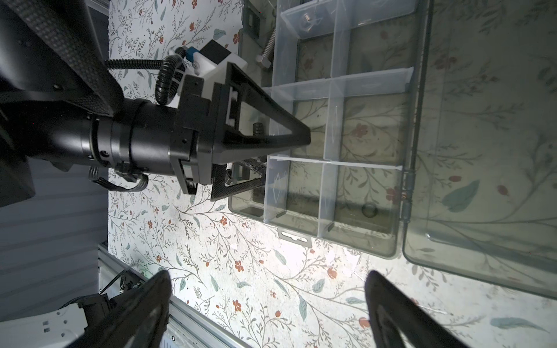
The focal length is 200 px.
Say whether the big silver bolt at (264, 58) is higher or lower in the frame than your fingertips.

higher

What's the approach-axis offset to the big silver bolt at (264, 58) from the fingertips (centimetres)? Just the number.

23.8

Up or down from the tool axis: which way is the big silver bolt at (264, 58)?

up

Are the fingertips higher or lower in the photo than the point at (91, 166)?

lower

